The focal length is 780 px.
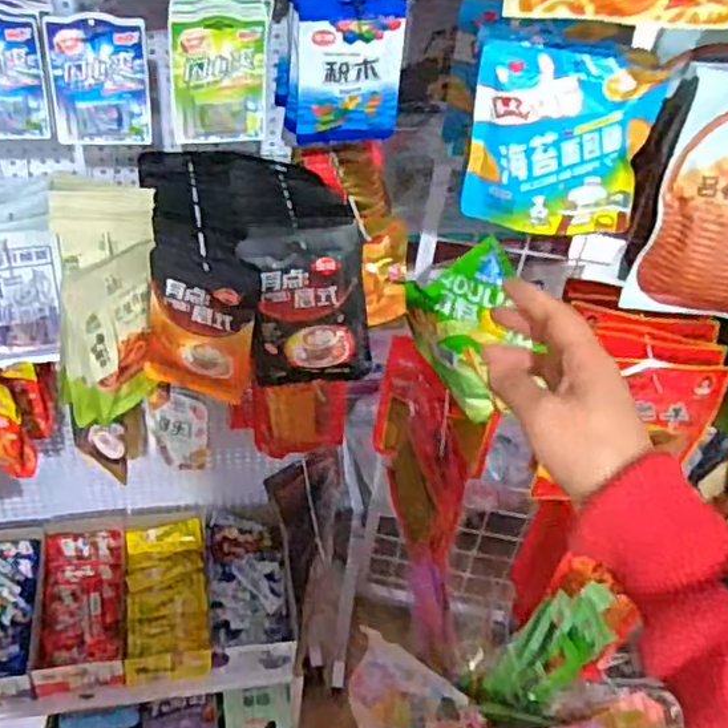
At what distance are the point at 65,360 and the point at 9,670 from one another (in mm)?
542

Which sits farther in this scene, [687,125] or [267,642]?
[267,642]

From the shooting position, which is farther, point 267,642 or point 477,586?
point 477,586

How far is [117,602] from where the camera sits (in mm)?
1136

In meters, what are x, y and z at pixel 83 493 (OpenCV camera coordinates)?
(-0.454, 0.208, 1.241)

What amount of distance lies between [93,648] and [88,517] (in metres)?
0.197

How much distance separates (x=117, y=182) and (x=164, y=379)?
225mm

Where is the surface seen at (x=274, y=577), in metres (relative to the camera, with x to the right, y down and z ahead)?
(-0.139, 0.323, 1.205)

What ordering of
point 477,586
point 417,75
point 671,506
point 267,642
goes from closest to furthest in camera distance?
1. point 671,506
2. point 267,642
3. point 417,75
4. point 477,586

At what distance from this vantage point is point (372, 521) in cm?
140.5

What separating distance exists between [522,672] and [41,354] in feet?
2.437

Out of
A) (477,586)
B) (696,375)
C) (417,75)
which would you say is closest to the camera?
(696,375)

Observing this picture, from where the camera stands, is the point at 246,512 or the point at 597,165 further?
the point at 246,512

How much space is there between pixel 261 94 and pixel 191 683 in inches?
31.99

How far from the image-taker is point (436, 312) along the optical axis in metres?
0.859

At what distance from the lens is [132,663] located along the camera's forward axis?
3.538ft

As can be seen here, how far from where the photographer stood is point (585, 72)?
643mm

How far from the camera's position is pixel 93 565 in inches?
45.68

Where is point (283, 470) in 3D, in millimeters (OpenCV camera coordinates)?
(-131, 171, 1262)

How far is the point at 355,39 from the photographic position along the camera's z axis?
69.7cm

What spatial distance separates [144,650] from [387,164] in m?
0.873

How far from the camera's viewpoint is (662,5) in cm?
55.3

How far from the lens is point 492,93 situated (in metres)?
0.663
